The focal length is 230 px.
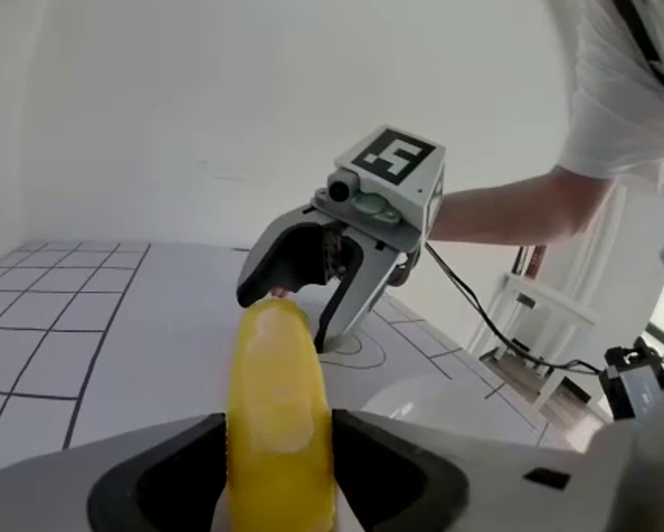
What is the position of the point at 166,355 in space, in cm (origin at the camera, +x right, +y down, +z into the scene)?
(-11.5, 6.2, 12.9)

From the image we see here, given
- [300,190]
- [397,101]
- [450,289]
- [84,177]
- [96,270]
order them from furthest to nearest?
[450,289] > [397,101] > [300,190] > [84,177] > [96,270]

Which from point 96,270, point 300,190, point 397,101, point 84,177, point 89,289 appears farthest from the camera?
point 397,101

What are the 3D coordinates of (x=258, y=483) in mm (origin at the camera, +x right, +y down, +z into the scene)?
(-22, 77, 59)

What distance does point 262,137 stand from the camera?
0.380 metres

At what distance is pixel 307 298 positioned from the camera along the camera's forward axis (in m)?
0.298

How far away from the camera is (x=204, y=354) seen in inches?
5.74

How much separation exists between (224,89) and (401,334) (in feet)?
1.478

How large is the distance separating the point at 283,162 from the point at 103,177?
0.306 meters

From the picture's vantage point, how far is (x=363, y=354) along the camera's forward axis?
21.6 centimetres

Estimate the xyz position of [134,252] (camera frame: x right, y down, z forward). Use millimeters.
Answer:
(-286, -32, 270)

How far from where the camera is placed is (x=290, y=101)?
38.5 cm

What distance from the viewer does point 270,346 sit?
102 millimetres

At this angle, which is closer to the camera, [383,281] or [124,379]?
[124,379]

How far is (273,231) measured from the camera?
20.8cm

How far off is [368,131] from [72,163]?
1.792 feet

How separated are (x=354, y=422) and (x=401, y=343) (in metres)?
0.198

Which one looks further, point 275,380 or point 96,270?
point 96,270

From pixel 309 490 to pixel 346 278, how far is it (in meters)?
0.135

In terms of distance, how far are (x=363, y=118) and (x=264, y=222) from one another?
0.301 m

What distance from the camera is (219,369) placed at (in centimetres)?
13.8

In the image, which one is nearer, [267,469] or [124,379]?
[267,469]

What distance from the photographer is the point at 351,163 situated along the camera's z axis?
0.661ft
